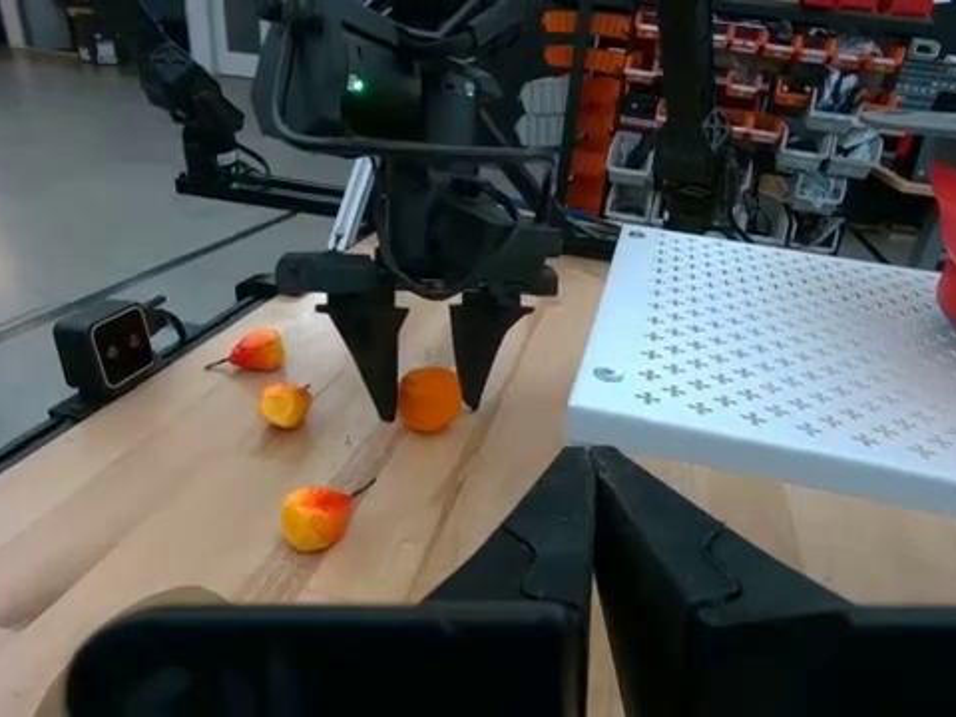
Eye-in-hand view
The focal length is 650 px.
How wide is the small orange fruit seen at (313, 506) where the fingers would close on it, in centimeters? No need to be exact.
Approx. 3 cm
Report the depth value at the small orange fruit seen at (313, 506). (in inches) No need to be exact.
Approx. 12 in
